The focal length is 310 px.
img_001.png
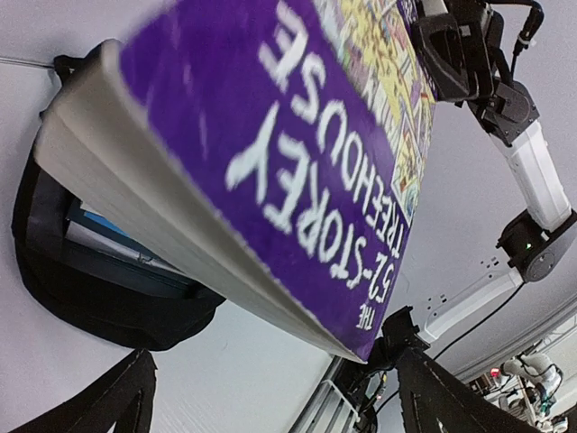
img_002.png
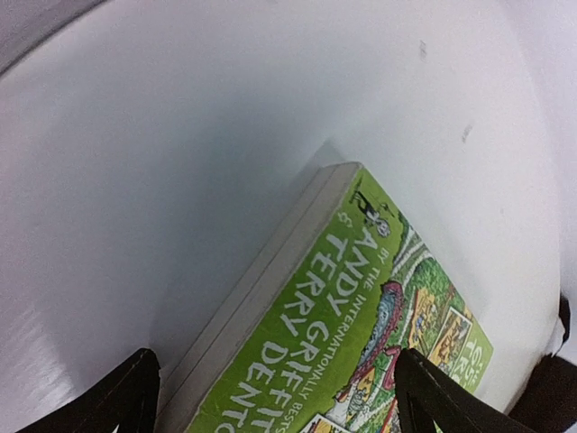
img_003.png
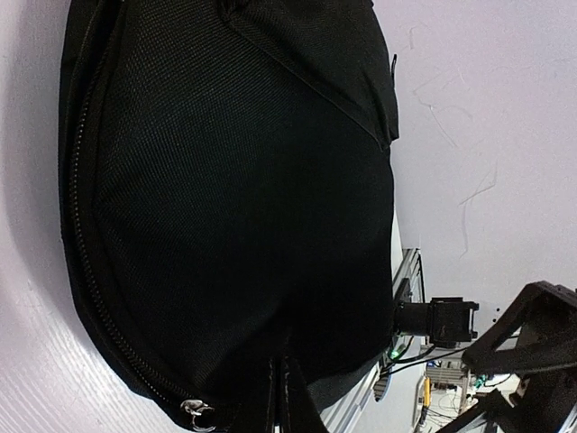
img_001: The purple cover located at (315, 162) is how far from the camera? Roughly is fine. approximately 61 millimetres
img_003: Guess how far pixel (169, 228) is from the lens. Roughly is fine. approximately 111 millimetres
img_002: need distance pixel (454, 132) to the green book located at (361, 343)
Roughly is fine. approximately 142 millimetres
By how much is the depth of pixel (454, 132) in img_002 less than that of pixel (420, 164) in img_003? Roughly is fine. 407 millimetres
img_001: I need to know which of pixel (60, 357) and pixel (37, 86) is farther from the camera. pixel (37, 86)
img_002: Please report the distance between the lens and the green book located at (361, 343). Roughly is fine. approximately 102 millimetres
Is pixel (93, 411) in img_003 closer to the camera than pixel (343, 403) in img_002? nope
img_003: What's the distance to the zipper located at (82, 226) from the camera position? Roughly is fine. approximately 85 millimetres
